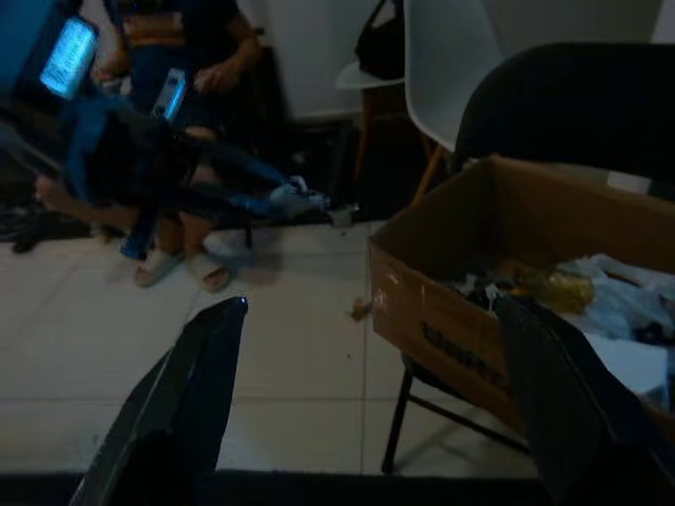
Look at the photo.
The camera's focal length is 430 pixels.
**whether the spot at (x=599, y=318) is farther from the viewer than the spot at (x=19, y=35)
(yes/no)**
Yes

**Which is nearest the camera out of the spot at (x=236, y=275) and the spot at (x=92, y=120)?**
It looks like the spot at (x=92, y=120) is nearer.

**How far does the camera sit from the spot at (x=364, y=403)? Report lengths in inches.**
36 in.

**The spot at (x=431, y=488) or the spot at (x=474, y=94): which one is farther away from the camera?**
The spot at (x=431, y=488) is more distant.

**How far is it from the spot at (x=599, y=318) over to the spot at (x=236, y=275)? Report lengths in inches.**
That's roughly 42 in.

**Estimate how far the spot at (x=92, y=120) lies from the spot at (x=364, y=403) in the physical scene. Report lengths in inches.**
Approximately 33 in.

